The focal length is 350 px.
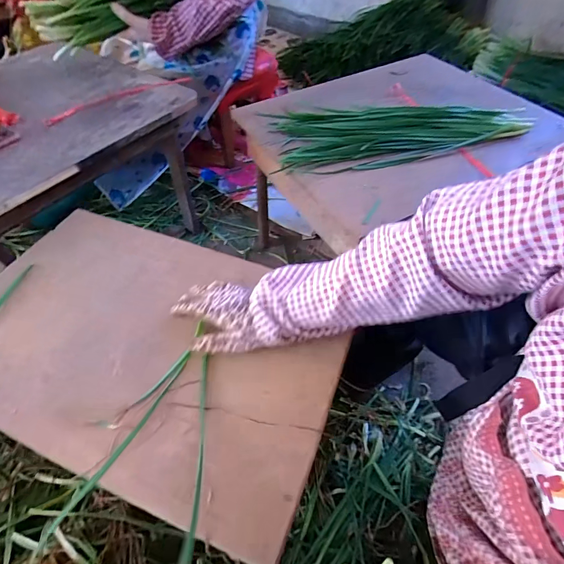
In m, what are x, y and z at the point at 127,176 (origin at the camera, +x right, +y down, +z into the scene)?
(-0.482, -0.329, 1.083)

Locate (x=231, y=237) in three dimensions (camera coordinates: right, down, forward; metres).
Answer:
(-0.158, -0.140, 1.100)

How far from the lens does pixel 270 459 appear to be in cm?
38.5

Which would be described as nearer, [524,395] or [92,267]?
[524,395]

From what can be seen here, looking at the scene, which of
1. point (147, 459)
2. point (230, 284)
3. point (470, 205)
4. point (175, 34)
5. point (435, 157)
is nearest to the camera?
point (470, 205)

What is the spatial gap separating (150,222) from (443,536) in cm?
105.0

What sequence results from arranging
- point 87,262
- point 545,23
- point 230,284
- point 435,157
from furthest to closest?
1. point 545,23
2. point 435,157
3. point 87,262
4. point 230,284

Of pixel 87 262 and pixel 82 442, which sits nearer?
pixel 82 442

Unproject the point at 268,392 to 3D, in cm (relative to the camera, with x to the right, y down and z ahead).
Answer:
(-1.7, 13.7, 43.1)

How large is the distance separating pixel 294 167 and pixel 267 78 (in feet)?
2.271

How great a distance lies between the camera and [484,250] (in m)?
0.296

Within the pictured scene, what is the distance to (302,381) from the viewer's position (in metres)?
0.443

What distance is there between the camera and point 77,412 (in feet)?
1.368

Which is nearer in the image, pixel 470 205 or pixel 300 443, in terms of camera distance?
pixel 470 205

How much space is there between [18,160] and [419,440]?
0.927m

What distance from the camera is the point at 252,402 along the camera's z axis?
42.1 cm

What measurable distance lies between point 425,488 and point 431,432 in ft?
0.382

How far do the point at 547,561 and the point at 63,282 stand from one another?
0.662m

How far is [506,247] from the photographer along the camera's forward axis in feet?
0.901

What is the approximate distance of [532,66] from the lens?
1297 mm

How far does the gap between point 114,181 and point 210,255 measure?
0.696 metres

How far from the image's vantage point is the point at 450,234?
1.041ft

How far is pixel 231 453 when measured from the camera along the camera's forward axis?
0.386m
